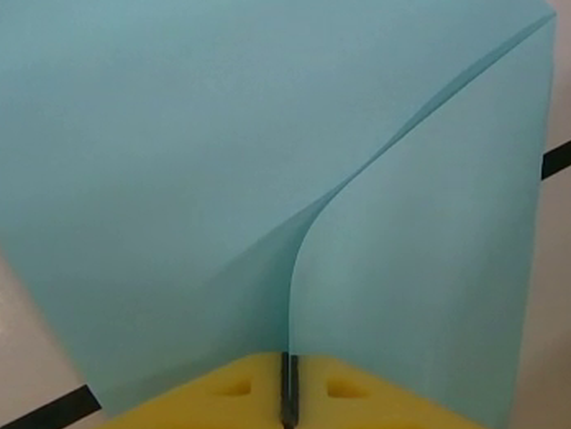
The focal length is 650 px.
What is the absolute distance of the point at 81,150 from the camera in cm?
9.2

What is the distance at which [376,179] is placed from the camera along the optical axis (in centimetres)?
10.4

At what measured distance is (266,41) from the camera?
10.0 centimetres

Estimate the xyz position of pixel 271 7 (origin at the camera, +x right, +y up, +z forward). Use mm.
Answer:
(-2, 33, 100)

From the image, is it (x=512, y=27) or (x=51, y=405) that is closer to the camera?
(x=51, y=405)

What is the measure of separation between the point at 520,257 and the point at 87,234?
71 mm

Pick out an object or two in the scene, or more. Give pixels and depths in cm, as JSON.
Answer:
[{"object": "turquoise sheet", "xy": [168, 50], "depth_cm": 9.6}]

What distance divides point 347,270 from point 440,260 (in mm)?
16

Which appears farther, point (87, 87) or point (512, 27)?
point (512, 27)

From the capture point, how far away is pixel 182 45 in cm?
9.6

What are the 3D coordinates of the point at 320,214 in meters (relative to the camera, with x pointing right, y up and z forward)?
(0.005, 0.000, 0.101)

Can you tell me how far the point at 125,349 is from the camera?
9.3 centimetres

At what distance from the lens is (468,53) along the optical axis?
0.110 metres

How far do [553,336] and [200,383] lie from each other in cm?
6.3

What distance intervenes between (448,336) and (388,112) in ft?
0.122

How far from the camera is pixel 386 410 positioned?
7.7 cm

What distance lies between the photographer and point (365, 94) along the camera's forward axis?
0.104 m
